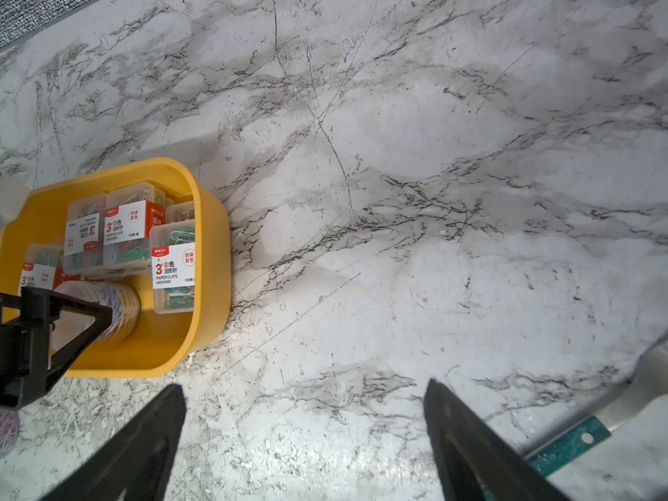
the depth at the surface at <606, 192> in cm? Just the number. 21.7
the depth at the surface at <243, 414> in cm? Just the number. 24.6
the depth at the surface at <342, 241> in cm? Just the number. 24.9
the depth at the surface at <303, 293> in cm? Just the number. 25.0
the depth at the surface at <348, 185> in cm? Just the number. 25.5
the depth at the surface at <544, 47> in cm? Just the number. 23.8
Find the depth of the surface at <495, 130>. Give it in cm. Just the number. 23.7
Judging from the image, how far is the surface at <544, 47> from the surface at <243, 414> in cm? Just the number. 37.8
